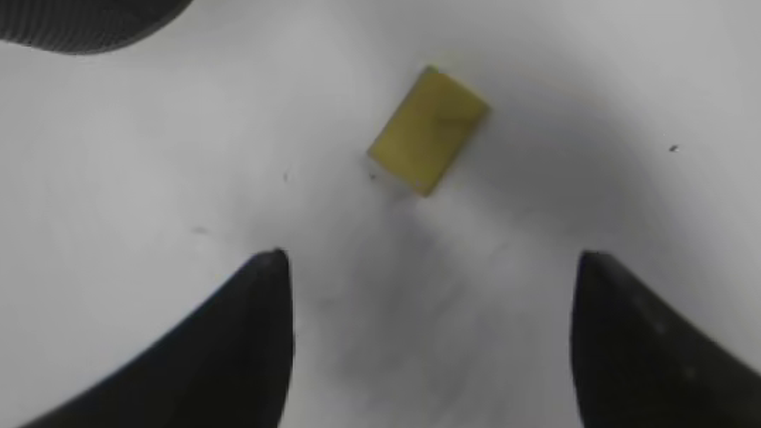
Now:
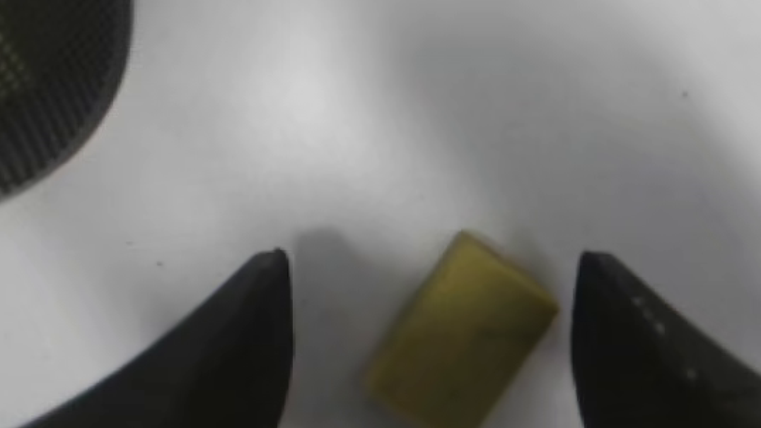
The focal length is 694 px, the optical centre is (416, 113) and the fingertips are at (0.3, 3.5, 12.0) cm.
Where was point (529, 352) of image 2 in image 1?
[470, 135]
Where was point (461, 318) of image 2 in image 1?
[426, 112]
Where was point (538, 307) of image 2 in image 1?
[475, 104]
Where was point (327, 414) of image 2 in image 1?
[342, 187]
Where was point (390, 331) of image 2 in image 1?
[382, 130]
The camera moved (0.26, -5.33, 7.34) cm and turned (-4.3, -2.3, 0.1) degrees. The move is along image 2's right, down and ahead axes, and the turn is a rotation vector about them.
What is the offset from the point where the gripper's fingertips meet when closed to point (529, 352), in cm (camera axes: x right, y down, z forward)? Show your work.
In image 1: (470, 135)
Lens distortion: small
Without the rotation = (470, 135) rotated by (4.3, 2.3, -0.1) degrees = (498, 83)
Parallax in y = 83 - 352 = -269 px
Pixels from centre = 83 - 113 = -30 px
Depth = (focal length * move down - pixels from centre * move ahead) / parallax = (694 * (-5.33) - (-30) * 7.34) / (-269) = (-3699.02 - (-220.2)) / (-269) = -3478.82 / (-269) = 12.9 cm
Right of the camera = (x - centre x) * depth / focal length = (529 - 416) * 12.9 / 694 = 2.1 cm
Down from the camera = (y - centre y) * depth / focal length = (352 - 113) * 12.9 / 694 = 4.4 cm
From the fingertips = (right, down, depth) - fingertips = (2.1, 4.4, 12.9) - (0.3, 3.5, 12.0) = (1.8, 0.9, 0.9) cm
Is that point where the fingertips would close? maybe
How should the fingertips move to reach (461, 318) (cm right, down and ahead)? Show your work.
In image 1: (426, 112)
Lens distortion: small
Without the rotation = (426, 112) rotated by (4.3, 2.3, -0.1) degrees = (454, 60)
Parallax in y = 60 - 318 = -258 px
Pixels from centre = 60 - 113 = -53 px
Depth = (focal length * move down - pixels from centre * move ahead) / parallax = (694 * (-5.33) - (-53) * 7.34) / (-258) = (-3699.02 - (-389.02)) / (-258) = -3310 / (-258) = 12.8 cm
Right of the camera = (x - centre x) * depth / focal length = (461 - 416) * 12.8 / 694 = 0.8 cm
Down from the camera = (y - centre y) * depth / focal length = (318 - 113) * 12.8 / 694 = 3.8 cm
From the fingertips = (right, down, depth) - fingertips = (0.8, 3.8, 12.8) - (0.3, 3.5, 12.0) = (0.5, 0.3, 0.8) cm
Is that point where the fingertips would close? maybe
